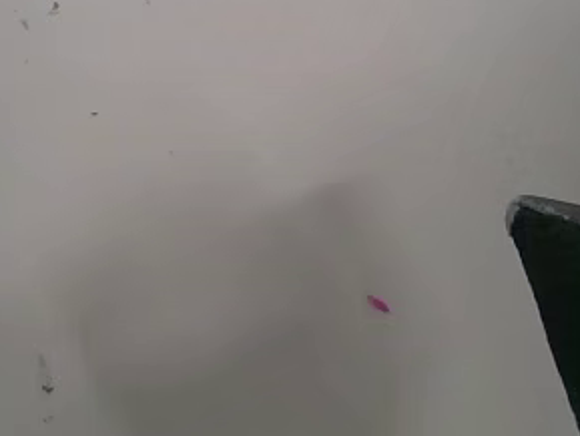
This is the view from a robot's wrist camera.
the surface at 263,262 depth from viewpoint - 12.4cm
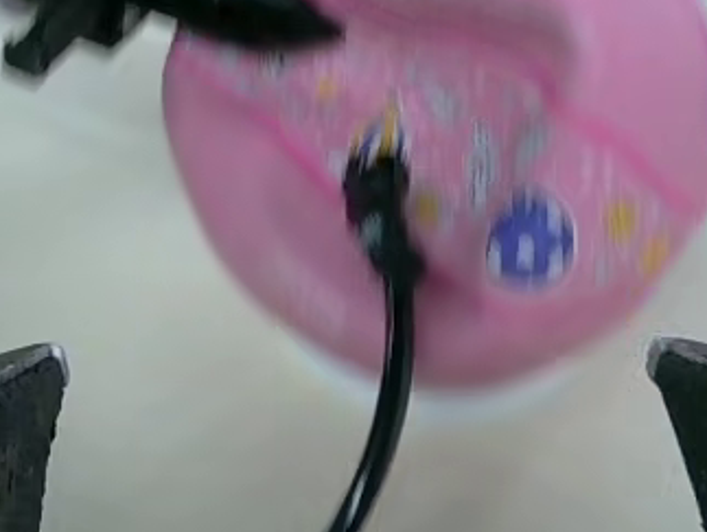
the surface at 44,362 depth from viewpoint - 9.2cm
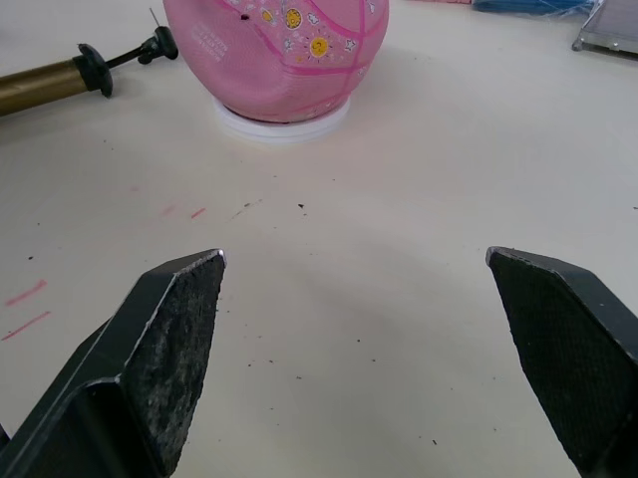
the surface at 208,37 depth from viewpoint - 27.2cm
